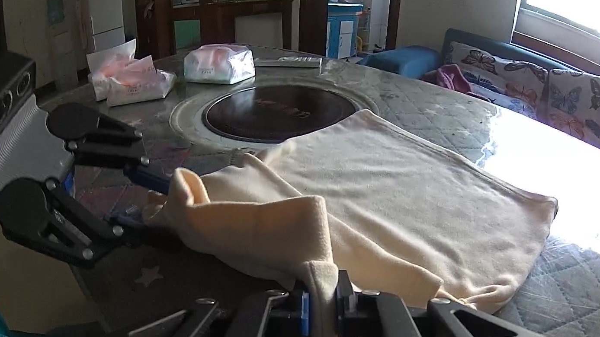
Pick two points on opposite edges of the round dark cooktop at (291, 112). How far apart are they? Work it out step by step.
Actual size ≈ 23.6 cm
Opposite edges: (202, 118), (356, 108)
Size in pixels = √((356 − 202)² + (118 − 108)²) = 154 px
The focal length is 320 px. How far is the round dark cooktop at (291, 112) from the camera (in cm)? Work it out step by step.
Distance from the camera = focal length × actual size ÷ size in pixels = 320 × 23.6 ÷ 154 = 49.0 cm
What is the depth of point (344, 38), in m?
3.271
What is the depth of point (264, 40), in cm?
255.5
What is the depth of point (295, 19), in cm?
237.5
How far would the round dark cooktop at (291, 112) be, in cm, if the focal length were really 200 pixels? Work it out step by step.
Distance from the camera = focal length × actual size ÷ size in pixels = 200 × 23.6 ÷ 154 = 30.6 cm
